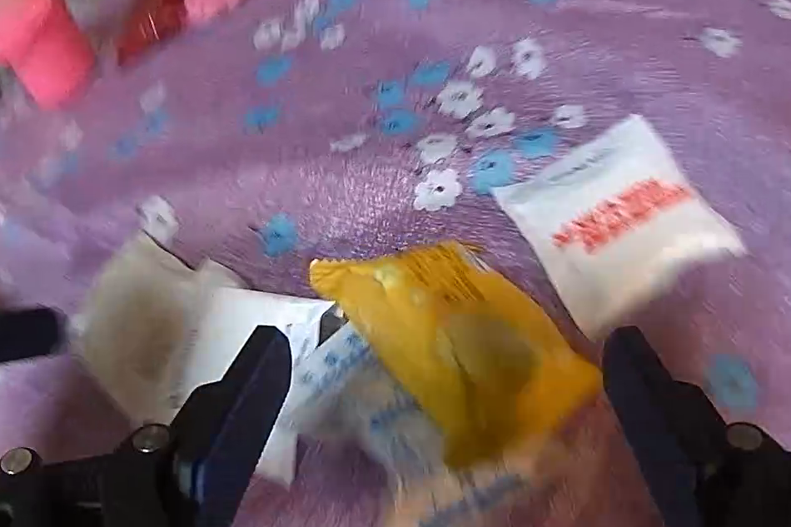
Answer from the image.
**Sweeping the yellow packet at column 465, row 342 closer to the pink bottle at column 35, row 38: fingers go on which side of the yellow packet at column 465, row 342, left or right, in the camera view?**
right

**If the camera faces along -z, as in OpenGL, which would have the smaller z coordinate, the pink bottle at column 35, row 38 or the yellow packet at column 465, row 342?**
the pink bottle

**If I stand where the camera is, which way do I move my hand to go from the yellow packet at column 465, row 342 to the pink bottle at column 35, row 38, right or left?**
left

